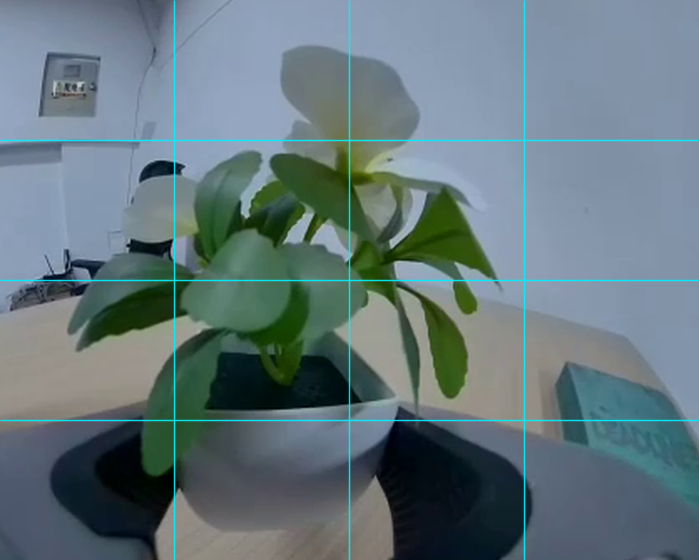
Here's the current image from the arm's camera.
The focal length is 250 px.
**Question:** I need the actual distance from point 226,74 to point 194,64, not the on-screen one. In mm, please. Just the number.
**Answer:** 421

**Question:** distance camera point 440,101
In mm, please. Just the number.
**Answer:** 597

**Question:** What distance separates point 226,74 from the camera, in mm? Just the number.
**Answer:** 937

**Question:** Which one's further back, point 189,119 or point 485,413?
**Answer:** point 189,119

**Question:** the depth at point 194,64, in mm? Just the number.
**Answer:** 1041

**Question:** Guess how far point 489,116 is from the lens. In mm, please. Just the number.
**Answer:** 552

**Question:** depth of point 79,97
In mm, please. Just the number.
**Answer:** 925

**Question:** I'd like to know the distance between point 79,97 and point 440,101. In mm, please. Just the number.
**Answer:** 2341

